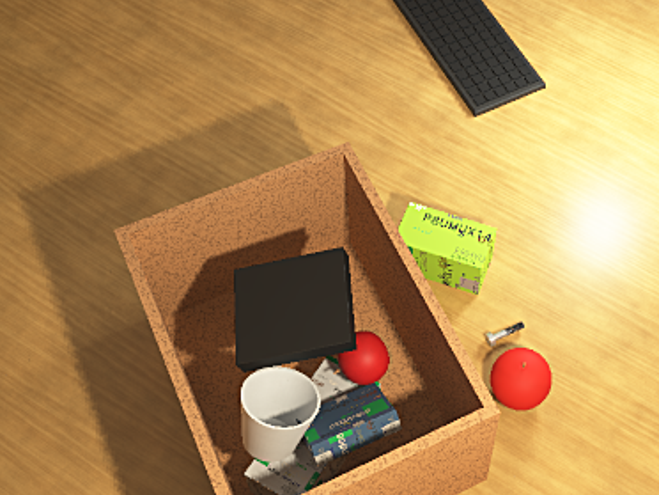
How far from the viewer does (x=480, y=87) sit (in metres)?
1.582

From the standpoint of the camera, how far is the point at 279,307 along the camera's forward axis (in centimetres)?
121.7

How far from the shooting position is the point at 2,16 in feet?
5.696

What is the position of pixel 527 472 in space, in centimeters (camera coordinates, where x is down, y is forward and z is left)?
(28.3, 128.2, -24.8)

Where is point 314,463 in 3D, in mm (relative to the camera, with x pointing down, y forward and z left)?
(254, 1235, 16)

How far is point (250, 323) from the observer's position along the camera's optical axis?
1.218 m

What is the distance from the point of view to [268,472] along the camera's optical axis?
1.234 metres

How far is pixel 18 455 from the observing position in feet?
4.415

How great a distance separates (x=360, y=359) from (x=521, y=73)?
1.999 ft

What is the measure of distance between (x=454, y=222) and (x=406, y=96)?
29.9 centimetres

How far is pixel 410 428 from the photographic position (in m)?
1.320

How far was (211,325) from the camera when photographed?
1.416 metres

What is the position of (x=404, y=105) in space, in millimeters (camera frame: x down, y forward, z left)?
(-222, 1594, -118)

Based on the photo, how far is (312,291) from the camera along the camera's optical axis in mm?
1213
